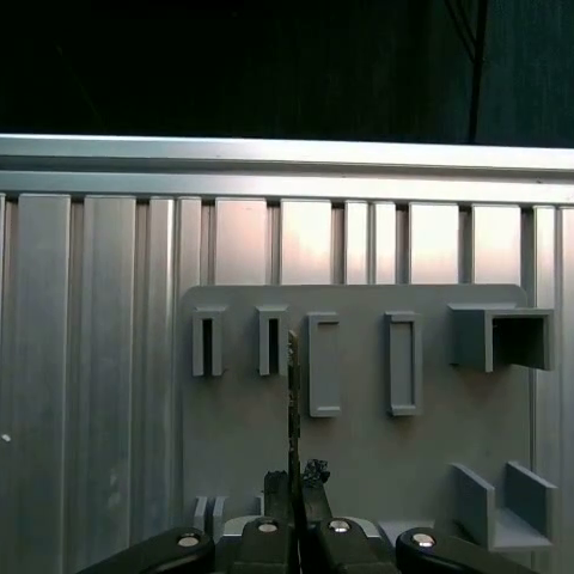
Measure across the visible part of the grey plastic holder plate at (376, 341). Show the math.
Real span ≈ 20.8 cm
Edges: (182, 404), (529, 403)
Span in the image = √((529 - 182)² + (404 - 403)²) = 347 px
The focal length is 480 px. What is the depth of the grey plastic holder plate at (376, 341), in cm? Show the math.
Distance = focal length · real span / span in the image = 480 · 20.8 / 347 = 28.8 cm
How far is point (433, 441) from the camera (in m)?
0.280
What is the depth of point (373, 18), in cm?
113.4
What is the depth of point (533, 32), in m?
1.154
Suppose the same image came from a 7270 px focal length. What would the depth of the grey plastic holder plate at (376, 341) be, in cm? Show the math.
Distance = focal length · real span / span in the image = 7270 · 20.8 / 347 = 435.8 cm
